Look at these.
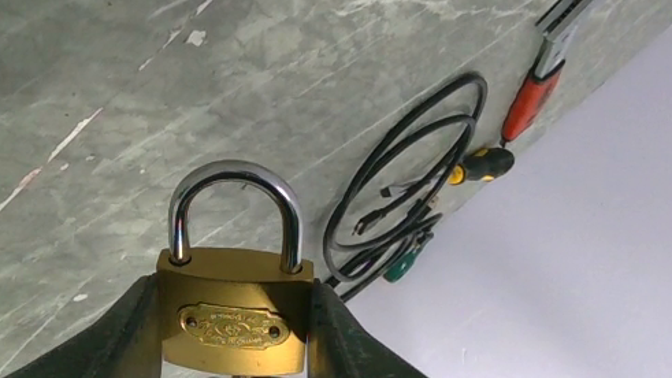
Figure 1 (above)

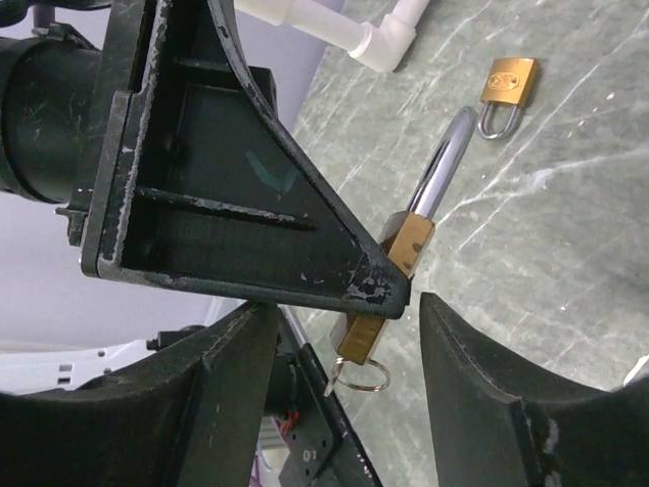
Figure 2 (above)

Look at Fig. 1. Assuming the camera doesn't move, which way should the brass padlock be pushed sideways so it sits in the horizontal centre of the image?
right

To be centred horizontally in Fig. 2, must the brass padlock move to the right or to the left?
left

